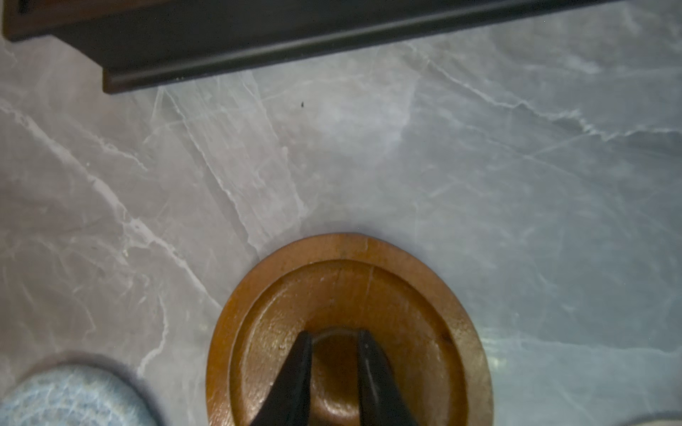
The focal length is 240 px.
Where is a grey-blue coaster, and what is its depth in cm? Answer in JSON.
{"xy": [69, 395], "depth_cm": 10.9}
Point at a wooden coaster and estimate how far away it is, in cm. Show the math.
Position in the image: (335, 284)
Opposite edges: (215, 329), (474, 329)
Size in the image = 474 − 215 = 259 px
True size ≈ 10.0 cm
Depth = focal length × true size / size in the image = 240 × 10.0 / 259 = 9.3 cm
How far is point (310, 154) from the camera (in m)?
0.111
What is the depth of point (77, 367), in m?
0.111
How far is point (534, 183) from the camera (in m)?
0.098
